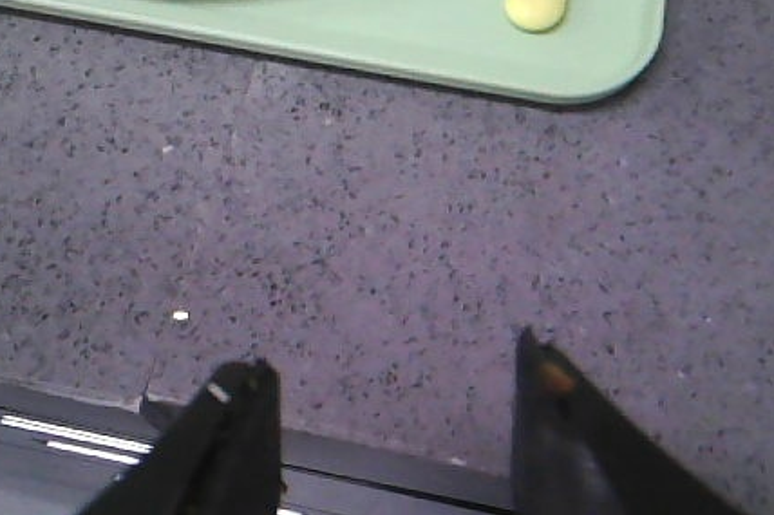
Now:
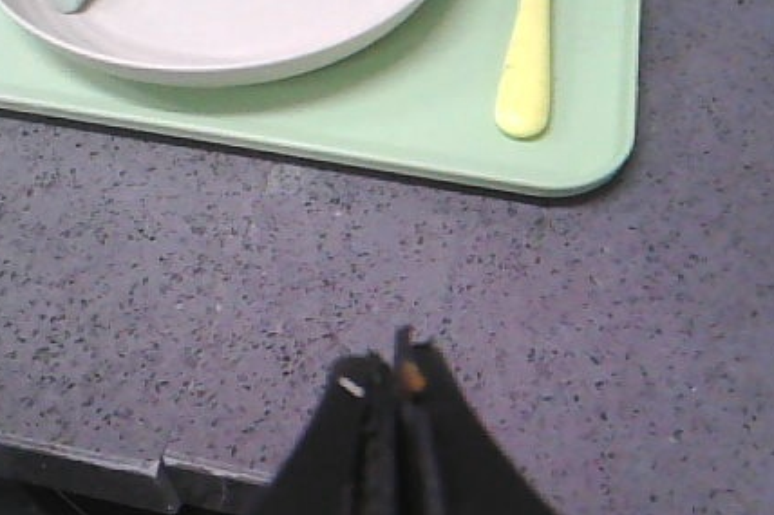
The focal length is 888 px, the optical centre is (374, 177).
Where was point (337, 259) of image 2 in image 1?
[327, 174]
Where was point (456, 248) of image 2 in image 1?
[457, 161]
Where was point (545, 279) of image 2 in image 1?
[554, 196]
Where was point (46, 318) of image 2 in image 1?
[13, 242]
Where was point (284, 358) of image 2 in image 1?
[271, 287]
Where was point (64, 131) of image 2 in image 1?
[20, 21]
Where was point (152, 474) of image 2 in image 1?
[135, 410]
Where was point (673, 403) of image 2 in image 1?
[685, 336]
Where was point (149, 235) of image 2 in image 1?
[120, 147]
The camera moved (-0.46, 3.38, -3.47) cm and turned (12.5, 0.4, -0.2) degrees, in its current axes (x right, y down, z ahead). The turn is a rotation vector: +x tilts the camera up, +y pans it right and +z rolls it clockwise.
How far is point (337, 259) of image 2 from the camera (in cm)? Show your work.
Same point in image 1: (327, 174)
Lens distortion: small
With the camera's turn undone = (327, 174) rotated by (-12.5, -0.4, 0.2) degrees = (319, 371)
Shift in y = 371 - 259 = 112 px
Pixels from centre = 371 - 177 = 194 px
Depth = (focal length * move down - pixels from centre * move ahead) / shift = (888 * 3.38 - 194 * (-3.47)) / 112 = (3001.44 - (-673.18)) / 112 = 3674.62 / 112 = 32.8 cm
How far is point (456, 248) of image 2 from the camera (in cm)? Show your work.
Same point in image 1: (457, 161)
Lens distortion: small
With the camera's turn undone = (457, 161) rotated by (-12.5, -0.4, 0.2) degrees = (452, 357)
Shift in y = 357 - 248 = 109 px
Pixels from centre = 357 - 177 = 180 px
Depth = (focal length * move down - pixels from centre * move ahead) / shift = (888 * 3.38 - 180 * (-3.47)) / 109 = (3001.44 - (-624.6)) / 109 = 3626.04 / 109 = 33.3 cm
